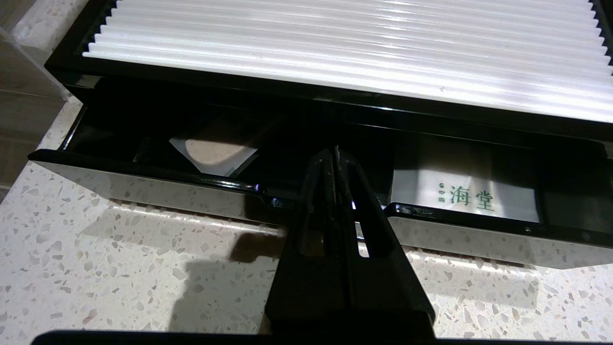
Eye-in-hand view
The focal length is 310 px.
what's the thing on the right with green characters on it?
a white packet with green Chinese print
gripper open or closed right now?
closed, or very nearly
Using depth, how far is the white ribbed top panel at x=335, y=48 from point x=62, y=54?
10.0 cm
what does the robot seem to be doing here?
opening or closing a drawer
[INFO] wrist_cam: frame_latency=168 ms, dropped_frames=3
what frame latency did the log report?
The log reported a frame latency of 168 ms.
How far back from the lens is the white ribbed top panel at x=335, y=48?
11.3 cm
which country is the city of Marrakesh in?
Marrakesh is in Morocco.
